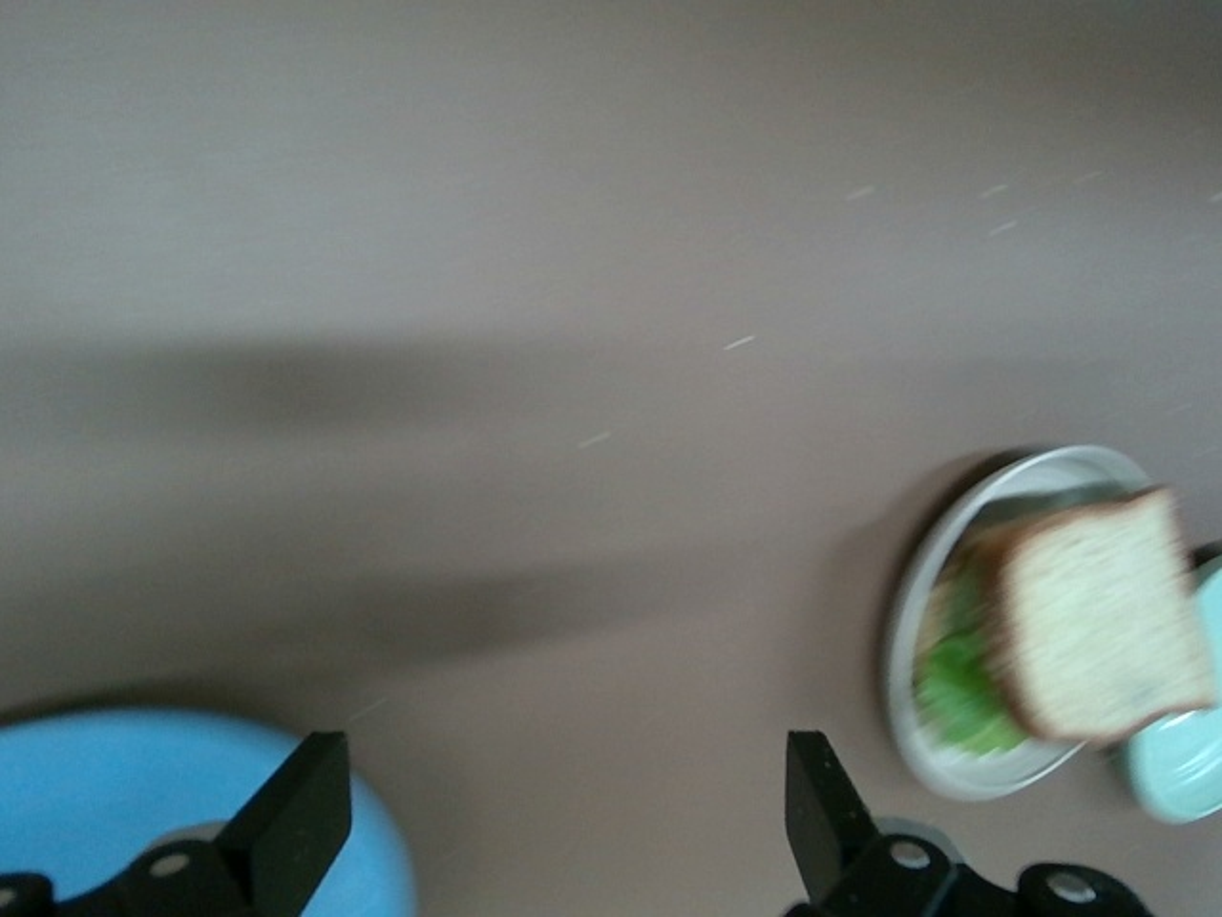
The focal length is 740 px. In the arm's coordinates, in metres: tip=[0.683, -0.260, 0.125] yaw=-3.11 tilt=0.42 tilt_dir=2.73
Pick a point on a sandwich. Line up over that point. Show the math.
Sandwich: pixel (1098, 616)
Spot straight below the gripper: (457, 546)
Offset right in the image ≈ 0.303 m
Offset up in the image ≈ -0.070 m
Image right, in the arm's axes = (cos(yaw), sin(yaw)) = (cos(-3.11), sin(-3.11)) = (-1.000, -0.032)
Image up, in the arm's axes = (-sin(yaw), cos(yaw)) = (0.032, -1.000)
Move = offset right × image right + offset up × image up = 0.303 × (-1.000, -0.032) + (-0.070) × (0.032, -1.000) = (-0.305, 0.060) m
Goal = tip + move = (0.683, -0.260) + (-0.305, 0.060) = (0.378, -0.200) m
Distance to move = √((-0.305)² + 0.060²) = 0.311 m
Lined up before the move (within 0.02 m)? 0.311 ≥ 0.02, so no
